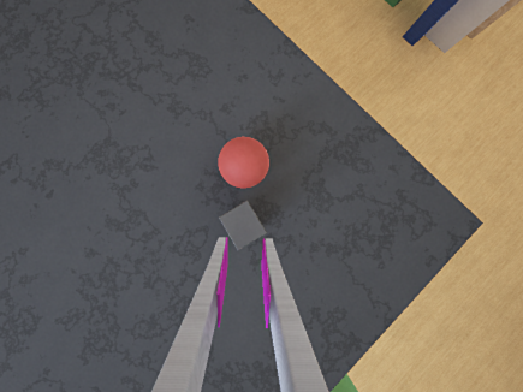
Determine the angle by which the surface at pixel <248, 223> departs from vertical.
90°
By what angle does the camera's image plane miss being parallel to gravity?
84°
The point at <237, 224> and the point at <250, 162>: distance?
6.3cm
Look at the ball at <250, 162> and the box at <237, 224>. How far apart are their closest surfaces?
1.6cm
